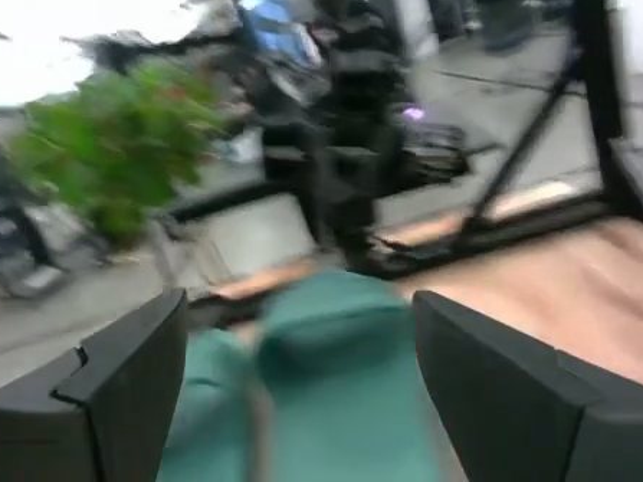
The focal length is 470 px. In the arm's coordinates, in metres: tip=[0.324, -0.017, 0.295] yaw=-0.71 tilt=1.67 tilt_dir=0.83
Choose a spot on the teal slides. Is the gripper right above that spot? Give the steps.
Teal slides: at (327, 374)
Spot straight below the gripper: below the image
Gap right in the image ≈ -0.009 m
Gap up in the image ≈ 0.168 m
Image right, in the arm's axes = (cos(yaw), sin(yaw)) = (cos(-0.71), sin(-0.71)) = (0.758, -0.652)
Image up, in the arm's axes = (-sin(yaw), cos(yaw)) = (0.652, 0.758)
Move = gap right · image right + gap up · image up = -0.009 · (0.758, -0.652) + 0.168 · (0.652, 0.758) = (0.103, 0.133) m
Goal = tip + move = (0.324, -0.017) + (0.103, 0.133) = (0.427, 0.116) m
Distance to move = √(0.103² + 0.133²) = 0.168 m
Lined up (within 0.02 m)? 0.168 ≥ 0.02, so no
